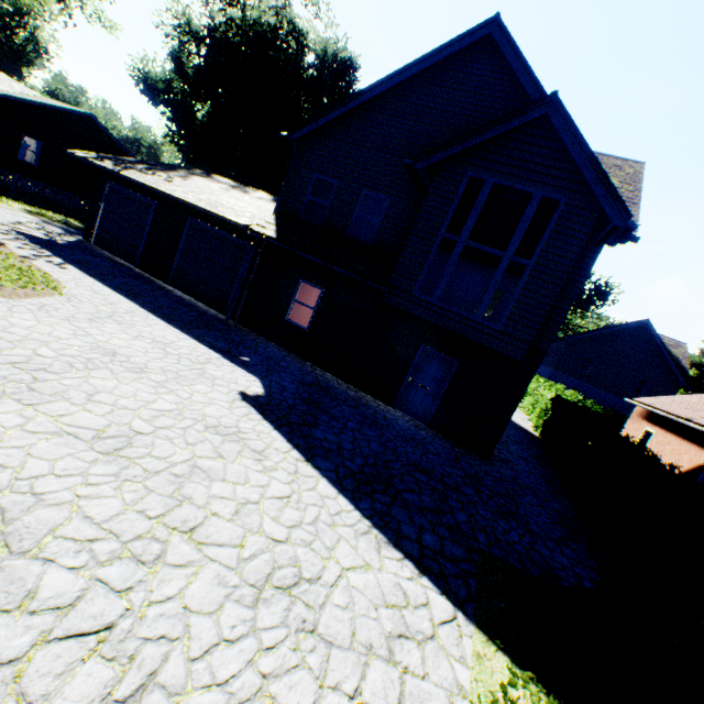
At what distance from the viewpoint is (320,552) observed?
4223 millimetres

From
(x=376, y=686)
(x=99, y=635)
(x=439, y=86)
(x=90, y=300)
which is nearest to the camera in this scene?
(x=99, y=635)

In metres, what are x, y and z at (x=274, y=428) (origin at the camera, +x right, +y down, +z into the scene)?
(-1.48, 1.46, 6.72)

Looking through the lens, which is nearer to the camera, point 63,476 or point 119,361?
point 63,476

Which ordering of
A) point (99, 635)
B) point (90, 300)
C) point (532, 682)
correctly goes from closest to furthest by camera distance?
point (99, 635), point (532, 682), point (90, 300)

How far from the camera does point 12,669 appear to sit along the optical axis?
87.7 inches

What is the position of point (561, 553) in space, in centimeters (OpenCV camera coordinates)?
(399, 384, 670)

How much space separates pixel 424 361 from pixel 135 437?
819 centimetres

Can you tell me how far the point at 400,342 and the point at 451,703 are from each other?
28.9ft

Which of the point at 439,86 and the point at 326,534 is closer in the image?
the point at 326,534

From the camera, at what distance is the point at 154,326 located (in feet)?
30.8

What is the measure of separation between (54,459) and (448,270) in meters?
8.85

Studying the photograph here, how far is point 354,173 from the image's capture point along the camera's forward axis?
11742mm

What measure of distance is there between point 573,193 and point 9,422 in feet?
37.0

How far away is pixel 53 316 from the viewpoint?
7391 mm

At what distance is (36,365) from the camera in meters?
5.46

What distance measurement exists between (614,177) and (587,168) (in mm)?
5277

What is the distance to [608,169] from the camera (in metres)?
12.1

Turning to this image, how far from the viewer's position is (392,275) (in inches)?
399

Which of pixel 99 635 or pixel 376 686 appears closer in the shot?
pixel 99 635

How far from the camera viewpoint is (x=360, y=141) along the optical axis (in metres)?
11.7

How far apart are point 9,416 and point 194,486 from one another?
2341 mm

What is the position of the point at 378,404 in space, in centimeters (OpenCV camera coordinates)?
(85, 165, 1114)
